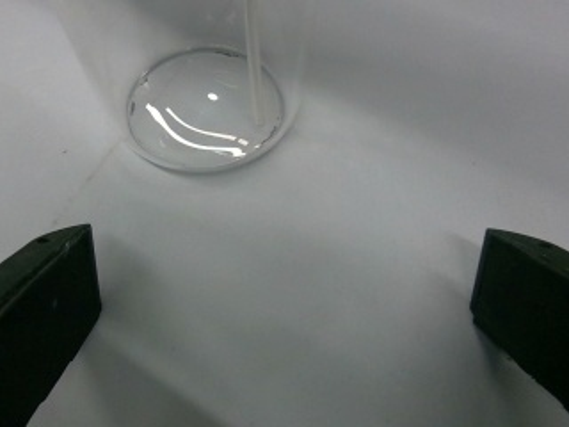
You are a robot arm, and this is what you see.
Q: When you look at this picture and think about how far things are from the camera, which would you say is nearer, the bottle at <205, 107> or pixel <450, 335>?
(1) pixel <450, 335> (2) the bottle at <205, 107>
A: 1
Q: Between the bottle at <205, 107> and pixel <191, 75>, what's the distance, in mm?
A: 15mm
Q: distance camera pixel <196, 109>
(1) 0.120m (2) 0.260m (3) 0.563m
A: 1
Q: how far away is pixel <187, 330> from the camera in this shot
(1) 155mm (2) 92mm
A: 2
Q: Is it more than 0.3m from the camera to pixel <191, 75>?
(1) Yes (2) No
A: 2
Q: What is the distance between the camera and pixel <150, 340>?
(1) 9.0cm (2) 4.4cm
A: 1
